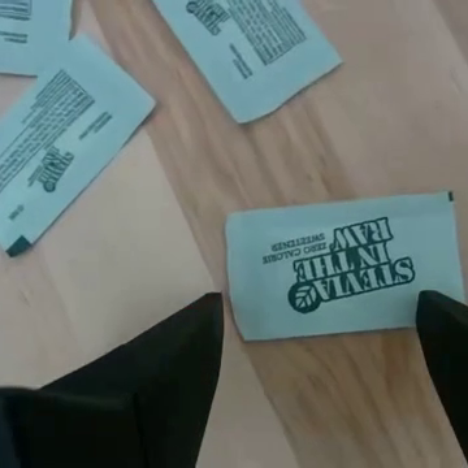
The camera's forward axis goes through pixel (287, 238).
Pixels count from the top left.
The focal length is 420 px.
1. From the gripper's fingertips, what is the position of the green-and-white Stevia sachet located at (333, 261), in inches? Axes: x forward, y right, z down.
(0.3, 0.1, -0.5)
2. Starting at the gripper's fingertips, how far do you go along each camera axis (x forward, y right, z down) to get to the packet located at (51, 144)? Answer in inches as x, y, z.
(0.6, -3.2, -1.8)
